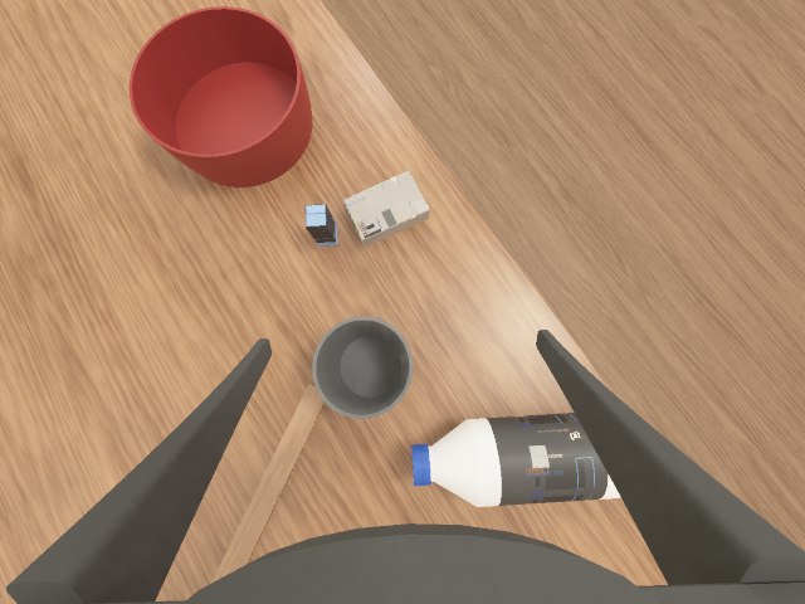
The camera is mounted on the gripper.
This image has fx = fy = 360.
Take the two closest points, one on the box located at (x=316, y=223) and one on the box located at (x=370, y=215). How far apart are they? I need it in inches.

0.6

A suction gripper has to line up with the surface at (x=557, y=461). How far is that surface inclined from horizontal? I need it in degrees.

9

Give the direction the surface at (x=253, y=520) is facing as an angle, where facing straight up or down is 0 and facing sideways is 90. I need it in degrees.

0

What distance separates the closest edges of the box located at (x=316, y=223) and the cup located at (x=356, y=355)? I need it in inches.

3.3

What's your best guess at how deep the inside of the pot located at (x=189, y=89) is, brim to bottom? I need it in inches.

2.1

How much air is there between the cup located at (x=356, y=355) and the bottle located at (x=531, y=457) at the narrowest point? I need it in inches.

1.4

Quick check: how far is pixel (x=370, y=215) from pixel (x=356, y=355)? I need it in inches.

5.1

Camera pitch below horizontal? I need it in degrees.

80

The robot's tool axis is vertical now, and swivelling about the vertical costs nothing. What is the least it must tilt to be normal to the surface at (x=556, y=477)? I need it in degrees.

12

